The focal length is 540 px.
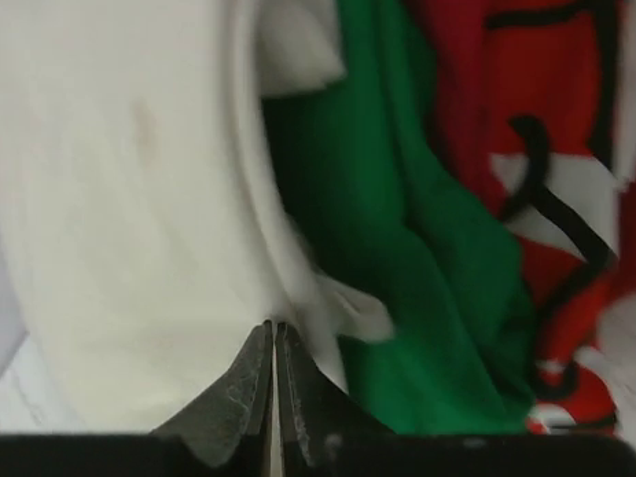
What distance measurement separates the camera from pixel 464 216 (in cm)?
14.2

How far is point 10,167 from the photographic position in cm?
20.3

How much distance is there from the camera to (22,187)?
0.200 metres

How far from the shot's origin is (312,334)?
139 mm

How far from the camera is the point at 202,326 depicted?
158 mm

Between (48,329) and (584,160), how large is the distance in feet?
0.656

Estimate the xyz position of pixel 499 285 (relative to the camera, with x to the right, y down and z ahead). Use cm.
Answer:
(4.7, 1.2, 14.3)

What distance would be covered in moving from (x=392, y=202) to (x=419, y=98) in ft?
0.106

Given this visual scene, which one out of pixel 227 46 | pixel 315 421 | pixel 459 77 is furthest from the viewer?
pixel 459 77

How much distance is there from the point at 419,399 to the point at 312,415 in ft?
0.231

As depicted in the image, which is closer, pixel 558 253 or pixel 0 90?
pixel 558 253

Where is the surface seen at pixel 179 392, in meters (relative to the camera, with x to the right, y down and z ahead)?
(-0.046, 0.051, 0.174)

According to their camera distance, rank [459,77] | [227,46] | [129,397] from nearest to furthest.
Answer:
1. [227,46]
2. [459,77]
3. [129,397]

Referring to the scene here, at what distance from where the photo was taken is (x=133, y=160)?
0.156 metres

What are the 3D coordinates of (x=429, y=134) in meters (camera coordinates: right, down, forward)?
(0.032, -0.030, 0.161)

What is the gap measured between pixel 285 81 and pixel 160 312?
81 mm

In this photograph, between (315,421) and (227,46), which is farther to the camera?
(227,46)

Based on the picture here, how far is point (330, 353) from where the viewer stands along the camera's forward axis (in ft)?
0.463

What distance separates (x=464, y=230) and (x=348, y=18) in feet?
0.200

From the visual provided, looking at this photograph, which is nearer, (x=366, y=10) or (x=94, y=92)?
(x=366, y=10)

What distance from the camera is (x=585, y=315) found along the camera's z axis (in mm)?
155

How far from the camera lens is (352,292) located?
14.3 cm

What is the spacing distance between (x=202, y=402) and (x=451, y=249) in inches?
3.07
